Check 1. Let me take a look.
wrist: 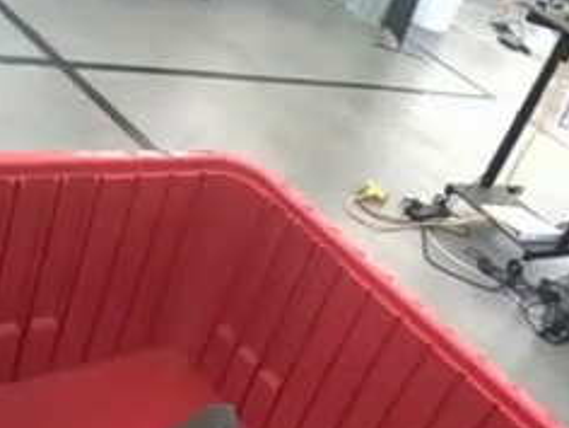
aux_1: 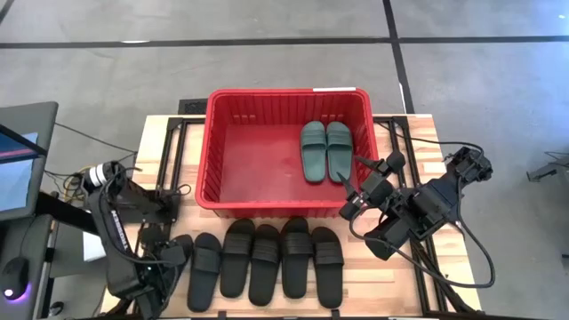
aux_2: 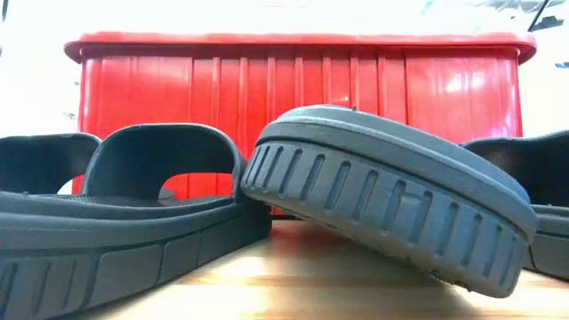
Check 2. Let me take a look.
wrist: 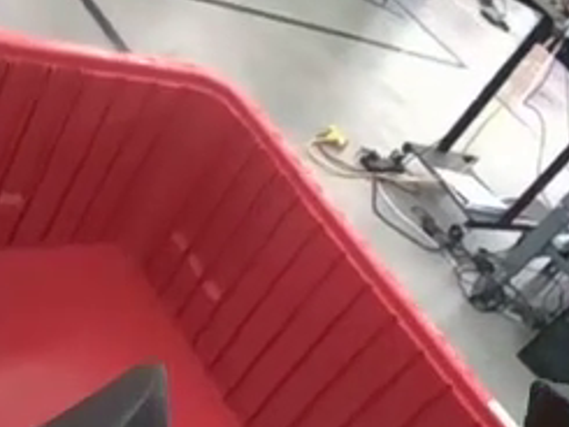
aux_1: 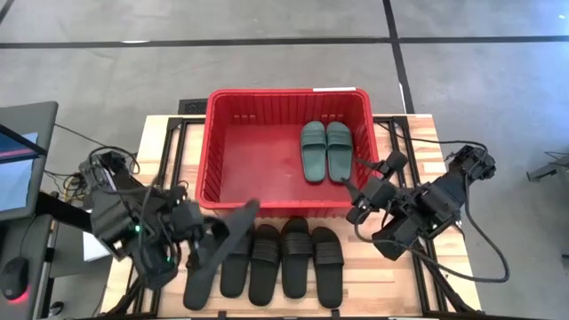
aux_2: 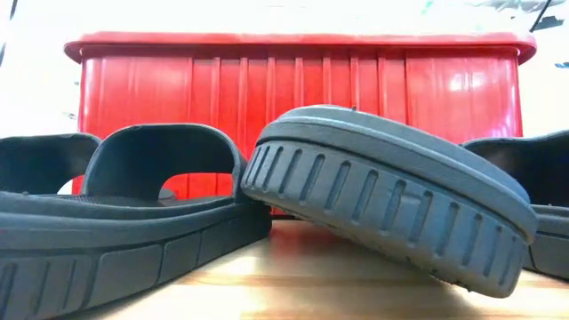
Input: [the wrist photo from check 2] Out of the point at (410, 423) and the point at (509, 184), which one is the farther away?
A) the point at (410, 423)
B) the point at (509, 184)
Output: B)
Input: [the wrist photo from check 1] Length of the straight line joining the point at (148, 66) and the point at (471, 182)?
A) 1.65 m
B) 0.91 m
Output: A)
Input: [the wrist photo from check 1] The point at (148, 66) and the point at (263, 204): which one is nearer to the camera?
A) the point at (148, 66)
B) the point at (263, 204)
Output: B)
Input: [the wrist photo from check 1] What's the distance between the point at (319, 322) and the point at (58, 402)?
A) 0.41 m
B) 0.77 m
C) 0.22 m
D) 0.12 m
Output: C)
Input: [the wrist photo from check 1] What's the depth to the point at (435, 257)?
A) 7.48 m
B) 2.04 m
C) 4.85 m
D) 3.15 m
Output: D)
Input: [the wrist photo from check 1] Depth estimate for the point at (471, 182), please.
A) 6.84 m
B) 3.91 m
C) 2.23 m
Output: B)
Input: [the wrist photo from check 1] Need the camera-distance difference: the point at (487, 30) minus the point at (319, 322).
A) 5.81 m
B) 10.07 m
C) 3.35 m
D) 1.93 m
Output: A)
